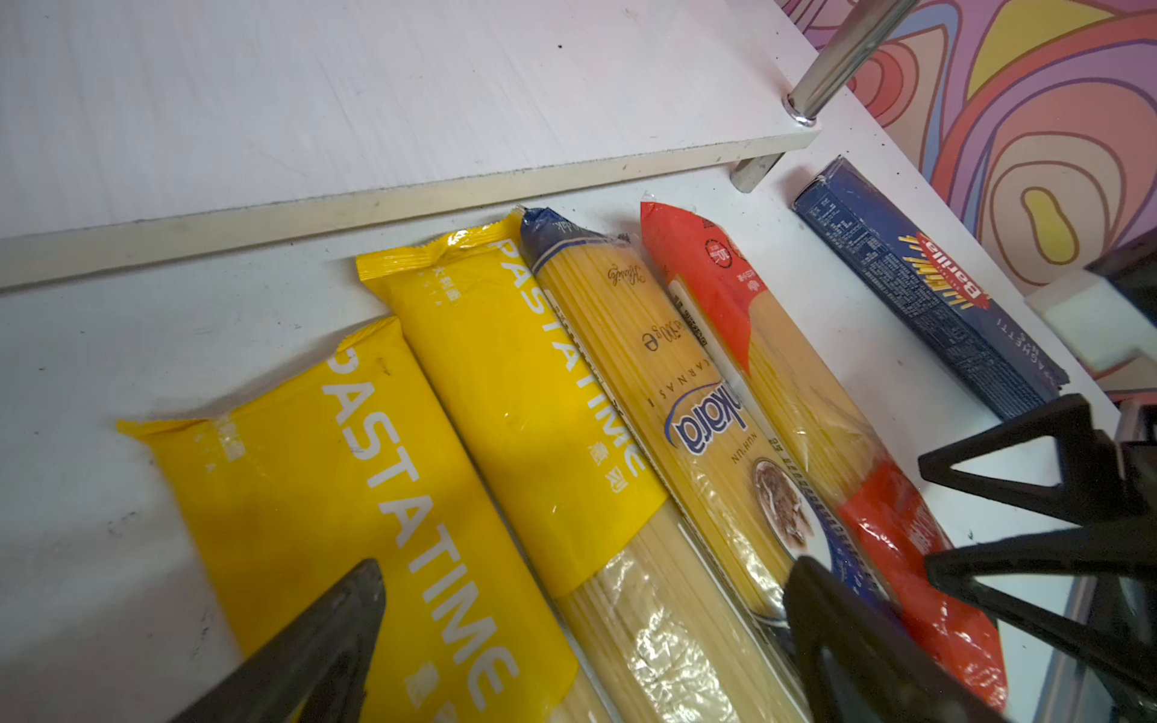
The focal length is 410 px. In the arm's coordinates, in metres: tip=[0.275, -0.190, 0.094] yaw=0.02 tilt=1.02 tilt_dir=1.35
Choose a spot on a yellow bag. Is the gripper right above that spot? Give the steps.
Yellow bag: at (538, 438)
Spot straight below the gripper: (516, 591)
Error right in the image ≈ 0.005 m
Error up in the image ≈ 0.052 m
Image right, in the arm's axes = (cos(yaw), sin(yaw)) = (cos(0.02), sin(0.02)) = (1.000, 0.020)
Image up, in the arm's axes = (-sin(yaw), cos(yaw)) = (-0.020, 1.000)
Move = error right * image right + error up * image up = 0.005 * (1.000, 0.020) + 0.052 * (-0.020, 1.000) = (0.004, 0.052) m
New position = tip + move = (0.275, -0.190) + (0.004, 0.052) = (0.279, -0.138) m
Length of the move = sqrt(0.004^2 + 0.052^2) = 0.052 m
Lined up (within 0.02 m)? 0.052 >= 0.02, so no
